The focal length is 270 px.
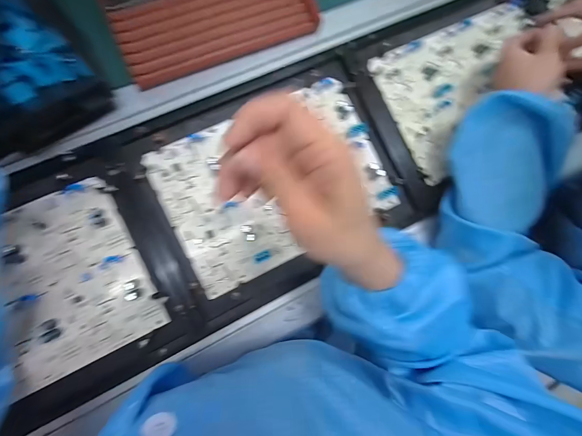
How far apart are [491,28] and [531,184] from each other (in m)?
0.256

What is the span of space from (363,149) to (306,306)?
0.214m

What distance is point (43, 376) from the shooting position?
0.941 feet

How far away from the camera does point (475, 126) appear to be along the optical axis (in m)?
0.309

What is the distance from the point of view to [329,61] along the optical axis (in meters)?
0.353

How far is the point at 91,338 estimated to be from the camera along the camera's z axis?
0.298 metres

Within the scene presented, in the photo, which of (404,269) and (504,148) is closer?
(404,269)

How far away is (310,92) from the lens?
353mm

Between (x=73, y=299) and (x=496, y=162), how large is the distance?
491 millimetres

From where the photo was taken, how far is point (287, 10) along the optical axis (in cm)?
33.7

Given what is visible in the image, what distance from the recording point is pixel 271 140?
0.152 meters

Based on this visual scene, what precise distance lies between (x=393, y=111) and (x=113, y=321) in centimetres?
43.6

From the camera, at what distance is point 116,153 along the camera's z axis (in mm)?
312

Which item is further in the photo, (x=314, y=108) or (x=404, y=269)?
(x=314, y=108)

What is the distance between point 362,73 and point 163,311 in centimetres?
38.3

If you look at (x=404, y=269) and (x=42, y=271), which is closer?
(x=404, y=269)

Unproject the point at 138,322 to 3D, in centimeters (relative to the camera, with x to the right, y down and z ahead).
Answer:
(-17.4, 11.9, 30.8)

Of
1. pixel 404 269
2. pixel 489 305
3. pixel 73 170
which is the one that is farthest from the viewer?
pixel 73 170

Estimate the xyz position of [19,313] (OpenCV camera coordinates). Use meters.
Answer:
(-0.295, 0.104, 0.293)

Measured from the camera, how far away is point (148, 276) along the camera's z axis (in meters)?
0.312

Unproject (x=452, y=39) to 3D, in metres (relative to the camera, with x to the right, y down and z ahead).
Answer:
(0.230, -0.254, 0.382)

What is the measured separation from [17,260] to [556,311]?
0.549 meters

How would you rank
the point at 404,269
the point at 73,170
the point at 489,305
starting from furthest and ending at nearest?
the point at 73,170 → the point at 489,305 → the point at 404,269
